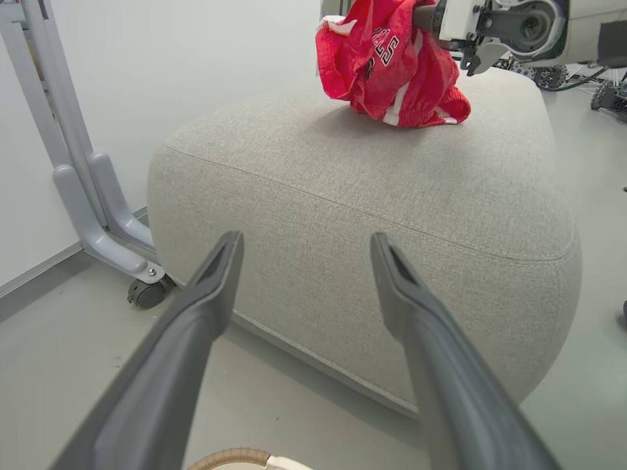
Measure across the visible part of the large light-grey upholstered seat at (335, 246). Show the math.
True size ≈ 52.5 cm
Edge pixels: (159, 255), (578, 234)
Size in pixels = √((578 − 159)² + (255 − 234)²) = 420 px
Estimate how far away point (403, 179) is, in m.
0.331
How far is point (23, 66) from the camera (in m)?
0.465
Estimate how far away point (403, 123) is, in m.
0.392
